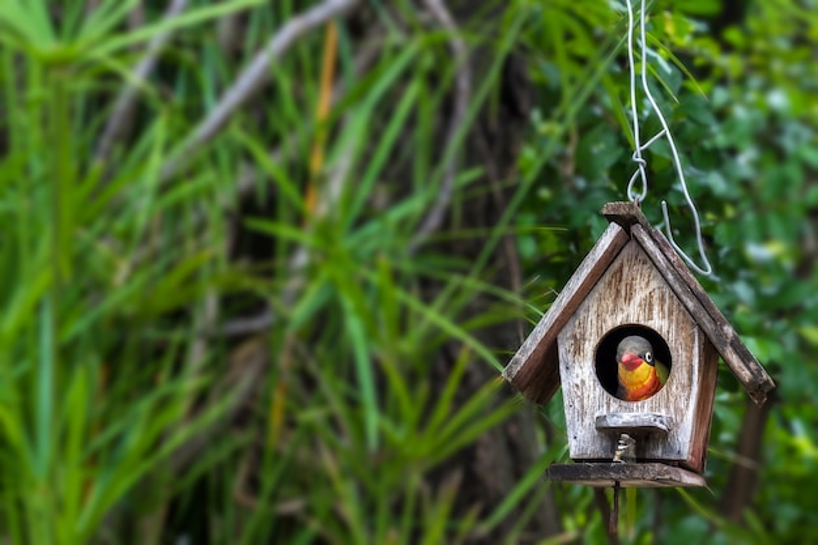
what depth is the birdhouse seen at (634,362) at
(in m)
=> 1.360 metres
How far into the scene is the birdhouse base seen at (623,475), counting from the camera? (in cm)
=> 127.2 centimetres
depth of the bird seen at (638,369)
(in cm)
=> 136.6 centimetres
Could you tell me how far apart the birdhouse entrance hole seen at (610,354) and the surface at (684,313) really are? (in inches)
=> 3.1 inches
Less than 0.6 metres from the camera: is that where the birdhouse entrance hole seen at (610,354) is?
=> No
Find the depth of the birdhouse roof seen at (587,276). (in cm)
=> 136.8 centimetres
